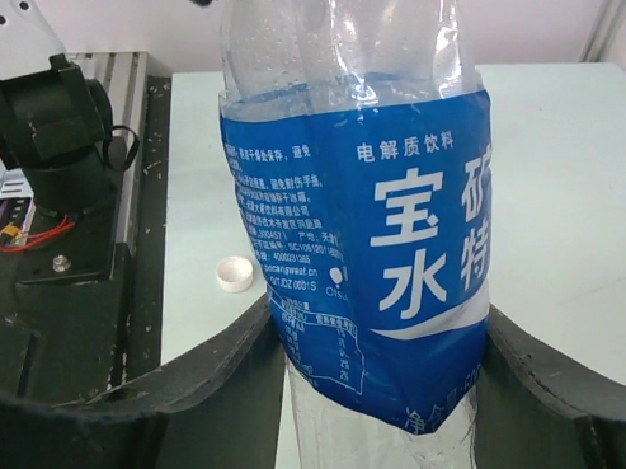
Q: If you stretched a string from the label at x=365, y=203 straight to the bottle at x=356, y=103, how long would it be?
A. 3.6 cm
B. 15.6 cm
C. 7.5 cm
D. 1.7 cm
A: D
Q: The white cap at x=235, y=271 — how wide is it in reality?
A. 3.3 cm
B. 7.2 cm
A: A
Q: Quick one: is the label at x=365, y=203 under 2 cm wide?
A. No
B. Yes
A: A
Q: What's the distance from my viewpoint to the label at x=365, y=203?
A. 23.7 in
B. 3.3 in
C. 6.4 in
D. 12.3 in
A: B
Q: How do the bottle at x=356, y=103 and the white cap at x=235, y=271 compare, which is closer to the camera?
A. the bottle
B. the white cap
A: A
